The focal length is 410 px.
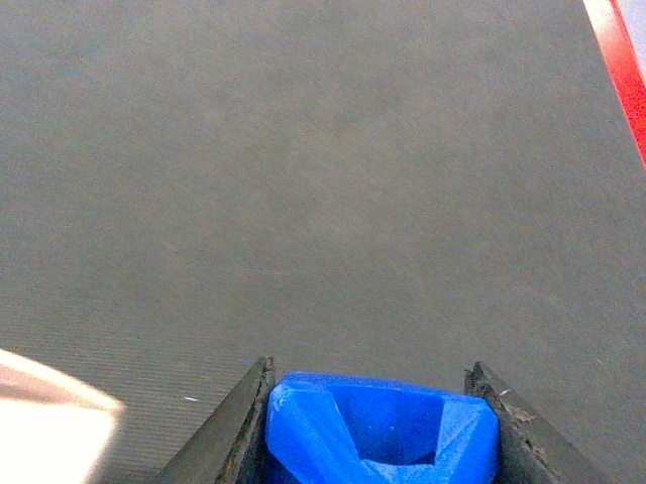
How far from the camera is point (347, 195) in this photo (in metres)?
0.323

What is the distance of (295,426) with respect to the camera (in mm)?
72

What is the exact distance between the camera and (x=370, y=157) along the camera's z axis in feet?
1.123

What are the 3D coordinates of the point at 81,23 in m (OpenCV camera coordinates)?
(-0.286, -0.260, 0.464)

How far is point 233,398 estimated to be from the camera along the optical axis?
0.264ft

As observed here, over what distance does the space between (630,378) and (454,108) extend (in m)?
0.251

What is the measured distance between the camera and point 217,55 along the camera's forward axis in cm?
42.4

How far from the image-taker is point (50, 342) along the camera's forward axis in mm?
275

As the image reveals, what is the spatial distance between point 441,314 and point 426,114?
19.2cm

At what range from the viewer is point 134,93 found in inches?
15.77

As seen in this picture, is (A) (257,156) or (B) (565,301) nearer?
(B) (565,301)

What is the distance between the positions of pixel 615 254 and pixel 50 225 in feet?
1.402

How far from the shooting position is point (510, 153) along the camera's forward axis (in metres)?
0.336

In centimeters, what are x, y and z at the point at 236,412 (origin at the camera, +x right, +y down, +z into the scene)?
(-1.7, 3.1, 7.5)

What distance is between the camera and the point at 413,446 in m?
0.077

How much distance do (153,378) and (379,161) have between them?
0.770 feet

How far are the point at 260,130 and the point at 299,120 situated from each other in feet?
0.119

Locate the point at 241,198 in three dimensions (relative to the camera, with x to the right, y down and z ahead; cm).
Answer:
(-7.2, -4.2, 32.8)

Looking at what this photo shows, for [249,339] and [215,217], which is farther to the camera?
[215,217]

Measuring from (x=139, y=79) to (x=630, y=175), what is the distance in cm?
45.6

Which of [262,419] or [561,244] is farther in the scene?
[561,244]

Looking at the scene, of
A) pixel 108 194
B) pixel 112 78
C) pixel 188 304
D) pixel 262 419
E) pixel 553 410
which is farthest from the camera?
pixel 112 78

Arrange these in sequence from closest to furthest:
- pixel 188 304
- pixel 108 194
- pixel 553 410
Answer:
pixel 553 410
pixel 188 304
pixel 108 194
